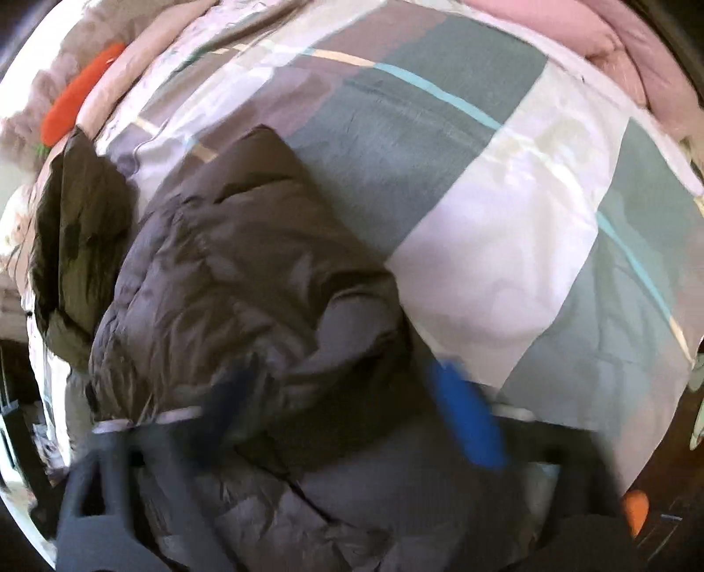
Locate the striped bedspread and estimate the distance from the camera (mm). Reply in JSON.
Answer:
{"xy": [505, 211], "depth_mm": 205}

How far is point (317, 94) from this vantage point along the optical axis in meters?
0.27

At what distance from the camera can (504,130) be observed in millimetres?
215

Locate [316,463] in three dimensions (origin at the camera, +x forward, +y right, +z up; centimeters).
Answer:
(17.3, -2.4, -13.2)

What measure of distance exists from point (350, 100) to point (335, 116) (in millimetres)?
29

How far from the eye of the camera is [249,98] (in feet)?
0.97

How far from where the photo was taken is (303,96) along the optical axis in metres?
0.27

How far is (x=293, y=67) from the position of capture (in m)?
0.29

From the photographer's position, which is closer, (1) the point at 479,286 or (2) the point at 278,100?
(1) the point at 479,286

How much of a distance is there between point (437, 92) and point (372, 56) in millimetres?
116

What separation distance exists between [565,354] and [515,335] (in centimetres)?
5.4

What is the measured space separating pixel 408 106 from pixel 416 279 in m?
0.19

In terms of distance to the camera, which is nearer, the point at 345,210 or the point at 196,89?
the point at 345,210

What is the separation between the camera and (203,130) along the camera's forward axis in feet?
1.00

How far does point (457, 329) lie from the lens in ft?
0.67

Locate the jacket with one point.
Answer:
(229, 281)

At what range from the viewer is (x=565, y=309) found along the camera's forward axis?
178mm

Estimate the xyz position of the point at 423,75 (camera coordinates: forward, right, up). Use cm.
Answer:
(24.3, 9.1, 25.6)

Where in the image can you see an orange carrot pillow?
(79,97)

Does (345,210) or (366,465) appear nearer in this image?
(366,465)
